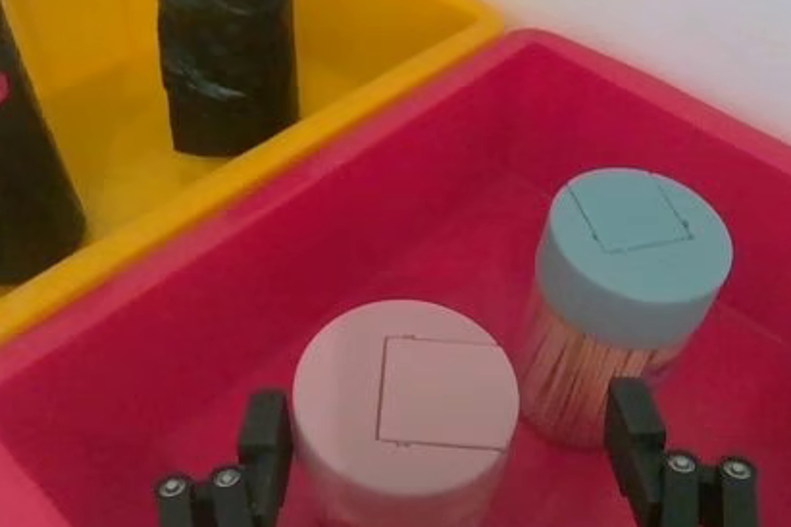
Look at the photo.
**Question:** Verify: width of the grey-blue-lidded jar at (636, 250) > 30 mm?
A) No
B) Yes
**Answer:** B

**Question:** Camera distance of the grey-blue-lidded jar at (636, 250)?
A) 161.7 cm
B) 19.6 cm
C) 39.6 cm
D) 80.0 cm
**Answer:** B

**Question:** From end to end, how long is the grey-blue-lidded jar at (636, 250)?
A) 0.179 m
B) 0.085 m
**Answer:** B

